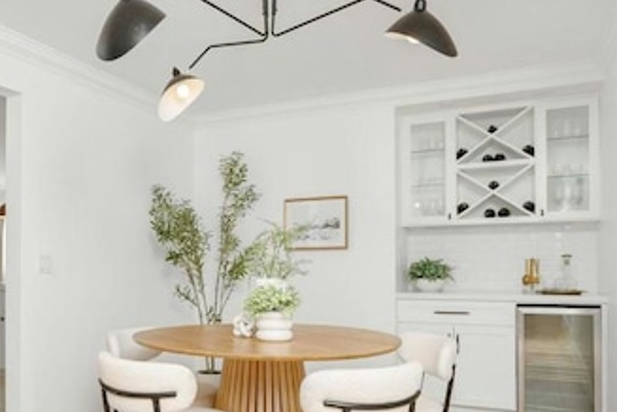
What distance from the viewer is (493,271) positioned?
5.19 m

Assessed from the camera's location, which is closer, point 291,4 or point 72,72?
point 291,4

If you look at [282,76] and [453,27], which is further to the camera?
[282,76]

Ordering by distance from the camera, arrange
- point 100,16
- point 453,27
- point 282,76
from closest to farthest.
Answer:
point 100,16
point 453,27
point 282,76

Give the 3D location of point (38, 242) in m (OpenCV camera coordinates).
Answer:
(-1.72, 0.22, 3.49)

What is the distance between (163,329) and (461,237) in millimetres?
3094

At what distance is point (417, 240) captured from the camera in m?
5.40

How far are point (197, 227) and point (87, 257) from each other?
46.7 inches

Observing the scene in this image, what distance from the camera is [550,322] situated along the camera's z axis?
4473mm

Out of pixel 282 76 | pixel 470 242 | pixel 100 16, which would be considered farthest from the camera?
pixel 470 242

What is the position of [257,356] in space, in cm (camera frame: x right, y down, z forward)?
(-19, 56, 215)

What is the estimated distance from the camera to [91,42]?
11.6ft

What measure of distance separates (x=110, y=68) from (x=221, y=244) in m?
1.83

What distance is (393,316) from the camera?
4.74 m

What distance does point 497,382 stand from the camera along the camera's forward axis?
452cm

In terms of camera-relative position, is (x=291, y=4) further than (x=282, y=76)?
No

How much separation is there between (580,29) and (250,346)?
2825 millimetres

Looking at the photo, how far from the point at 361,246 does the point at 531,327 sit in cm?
133

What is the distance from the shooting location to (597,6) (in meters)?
3.59

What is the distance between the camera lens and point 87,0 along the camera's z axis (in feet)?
9.82

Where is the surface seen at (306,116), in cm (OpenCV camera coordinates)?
(-5, -74, 514)

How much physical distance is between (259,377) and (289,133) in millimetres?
2957

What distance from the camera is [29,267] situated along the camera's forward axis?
3.39m
